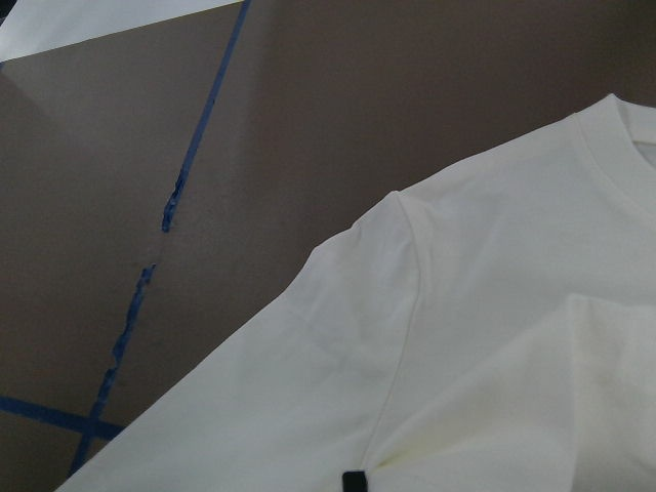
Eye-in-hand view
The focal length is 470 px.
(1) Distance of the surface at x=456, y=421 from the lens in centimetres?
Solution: 22.0 centimeters
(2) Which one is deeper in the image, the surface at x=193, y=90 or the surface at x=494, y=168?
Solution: the surface at x=193, y=90
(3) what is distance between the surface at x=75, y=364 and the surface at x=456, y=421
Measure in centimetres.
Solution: 27.0 centimeters
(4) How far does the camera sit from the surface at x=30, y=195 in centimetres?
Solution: 46.5 centimeters
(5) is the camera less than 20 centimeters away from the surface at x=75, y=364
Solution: no
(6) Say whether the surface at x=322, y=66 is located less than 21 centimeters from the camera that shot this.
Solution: no
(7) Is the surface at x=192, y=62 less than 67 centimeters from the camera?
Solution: yes
